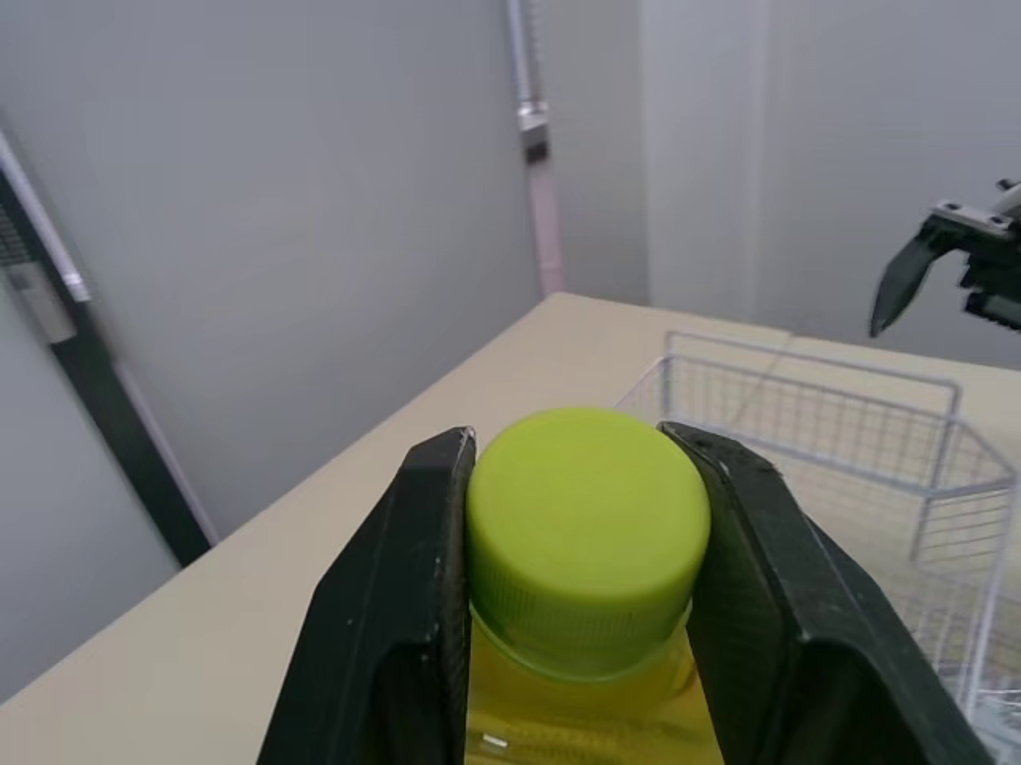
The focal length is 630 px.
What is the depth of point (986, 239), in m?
0.295
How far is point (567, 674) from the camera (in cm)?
7.8
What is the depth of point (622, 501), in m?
0.077
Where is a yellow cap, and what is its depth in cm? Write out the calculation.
Position in the image: (586, 506)
Opposite edges: (588, 408), (588, 679)
Size in the image = 679 − 408 = 271 px
True size ≈ 3.4 cm
Depth = focal length × true size / size in the image = 630 × 3.4 / 271 = 7.9 cm
